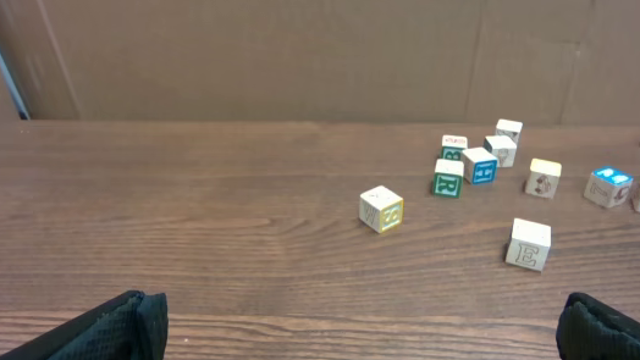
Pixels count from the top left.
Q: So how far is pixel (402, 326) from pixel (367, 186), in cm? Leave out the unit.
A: 19.6
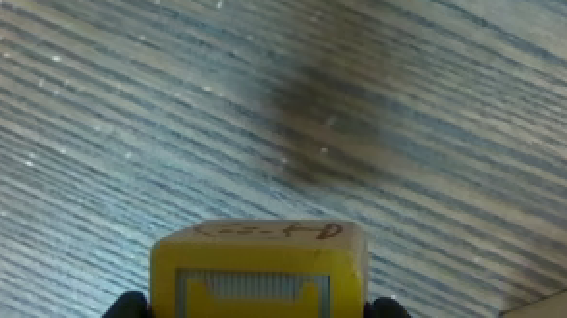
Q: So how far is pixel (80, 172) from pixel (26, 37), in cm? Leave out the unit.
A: 3.4
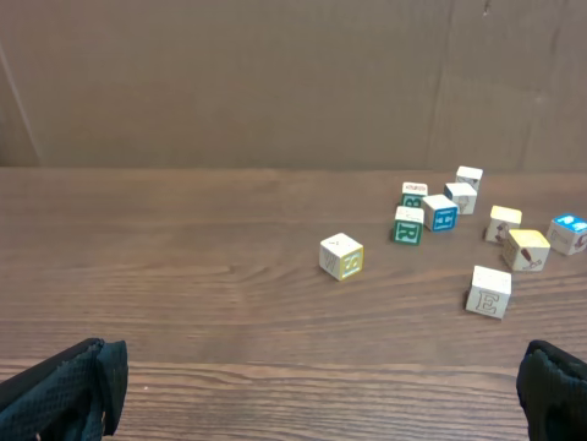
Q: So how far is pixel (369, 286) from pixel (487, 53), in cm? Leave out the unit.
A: 38.1
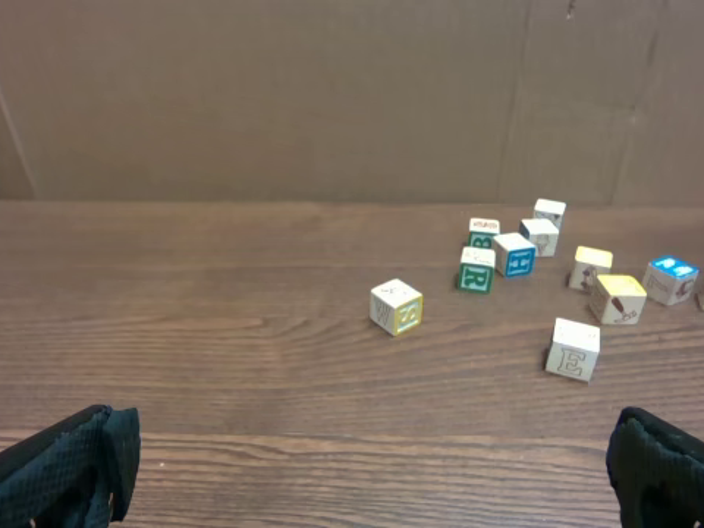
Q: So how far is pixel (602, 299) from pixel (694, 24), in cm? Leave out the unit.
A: 35.2
